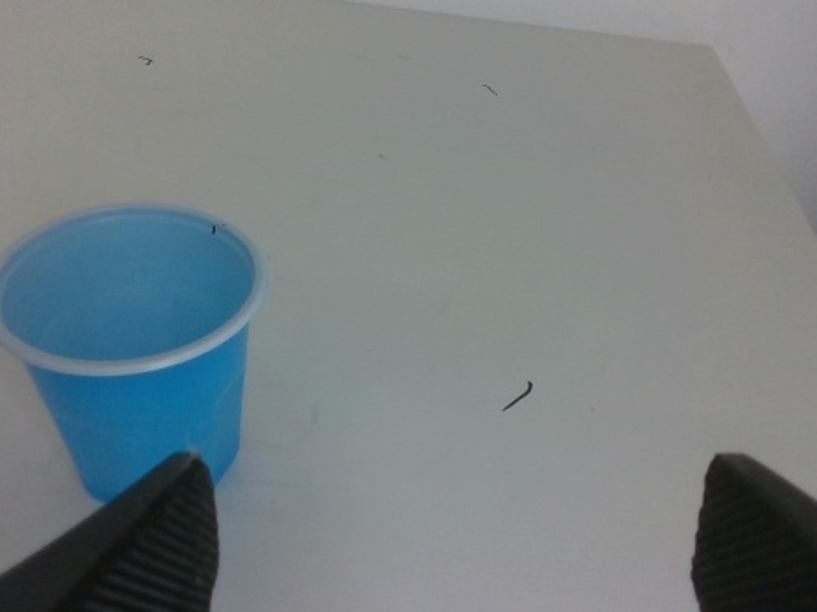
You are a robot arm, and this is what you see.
How far are the pincers' tips from the cup in centimeters? Approximately 16.5 centimeters.
